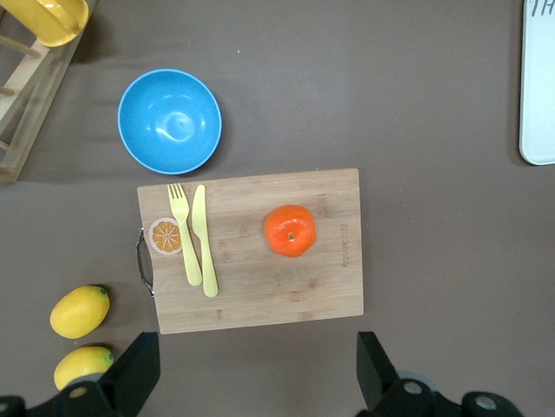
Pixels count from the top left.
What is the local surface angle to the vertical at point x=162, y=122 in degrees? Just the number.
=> 74
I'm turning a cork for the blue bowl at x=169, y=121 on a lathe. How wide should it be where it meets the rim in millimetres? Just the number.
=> 124
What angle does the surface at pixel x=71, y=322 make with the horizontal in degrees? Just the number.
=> 7
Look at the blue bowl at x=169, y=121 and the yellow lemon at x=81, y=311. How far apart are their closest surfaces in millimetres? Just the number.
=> 199
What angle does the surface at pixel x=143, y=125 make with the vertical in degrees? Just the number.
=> 47
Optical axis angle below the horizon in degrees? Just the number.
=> 80
